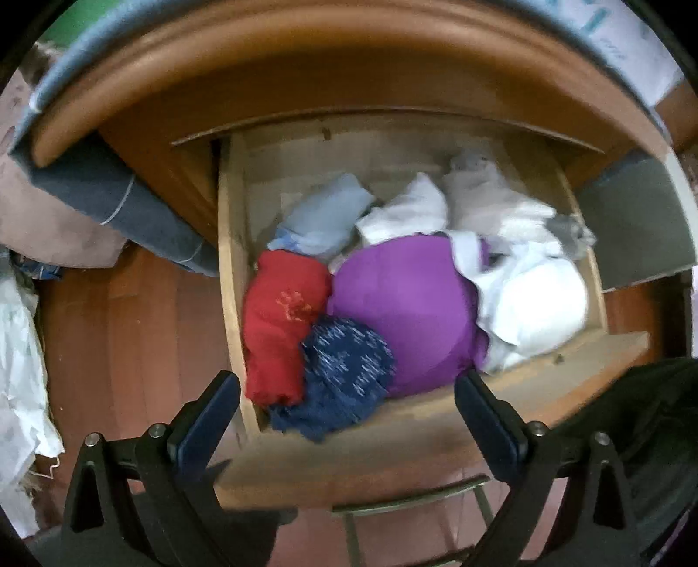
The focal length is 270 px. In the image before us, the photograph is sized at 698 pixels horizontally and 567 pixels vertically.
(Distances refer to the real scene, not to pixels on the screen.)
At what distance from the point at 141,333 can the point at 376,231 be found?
1.841 feet

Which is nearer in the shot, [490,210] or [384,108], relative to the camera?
[384,108]

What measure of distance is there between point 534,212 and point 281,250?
22.7 cm

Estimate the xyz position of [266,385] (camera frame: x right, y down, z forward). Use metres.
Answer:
(-0.046, 0.051, 0.143)

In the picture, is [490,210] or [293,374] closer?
[293,374]

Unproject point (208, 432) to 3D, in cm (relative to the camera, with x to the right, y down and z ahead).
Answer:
(-4.8, 4.7, 7.5)

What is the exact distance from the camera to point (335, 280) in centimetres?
17.7

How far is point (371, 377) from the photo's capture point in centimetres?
14.0

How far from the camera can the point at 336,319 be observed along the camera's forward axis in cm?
15.0

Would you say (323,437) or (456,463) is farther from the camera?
(323,437)

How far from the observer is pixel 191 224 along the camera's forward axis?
209 mm

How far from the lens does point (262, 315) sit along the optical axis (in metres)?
0.166

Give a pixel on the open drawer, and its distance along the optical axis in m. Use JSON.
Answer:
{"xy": [231, 271], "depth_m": 0.167}

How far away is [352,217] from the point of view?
0.713ft

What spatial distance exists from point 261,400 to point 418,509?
2.031 feet

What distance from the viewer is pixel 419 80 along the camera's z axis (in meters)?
0.098

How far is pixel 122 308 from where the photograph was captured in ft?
1.533

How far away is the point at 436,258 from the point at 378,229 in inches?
2.44
